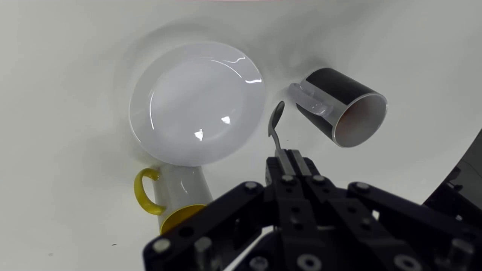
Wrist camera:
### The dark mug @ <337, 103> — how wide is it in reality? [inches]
3.2 in

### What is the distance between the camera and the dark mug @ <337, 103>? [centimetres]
34.0 cm

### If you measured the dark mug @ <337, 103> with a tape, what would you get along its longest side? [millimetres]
130 mm

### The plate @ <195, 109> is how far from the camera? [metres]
0.364 m

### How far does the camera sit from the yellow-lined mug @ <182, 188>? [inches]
14.2 in

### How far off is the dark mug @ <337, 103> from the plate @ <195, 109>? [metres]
0.192 m

